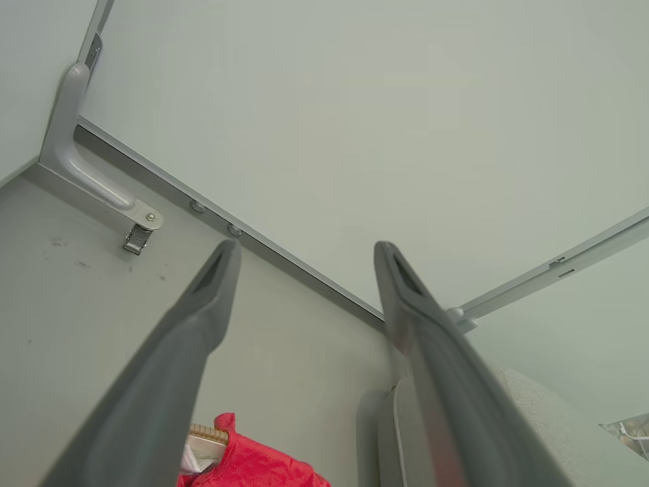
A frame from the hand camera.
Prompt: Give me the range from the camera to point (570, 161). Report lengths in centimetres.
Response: Approximately 59.9 cm.

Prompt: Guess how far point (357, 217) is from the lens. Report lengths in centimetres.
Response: It's about 68.9 cm away.

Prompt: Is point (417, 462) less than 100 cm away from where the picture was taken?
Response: Yes.

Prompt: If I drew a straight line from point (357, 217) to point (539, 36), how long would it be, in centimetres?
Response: Close to 40.3 cm.

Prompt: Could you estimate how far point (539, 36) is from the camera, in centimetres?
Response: I'd say 46.2 cm.

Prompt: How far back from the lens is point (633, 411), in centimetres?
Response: Around 120.8 cm.

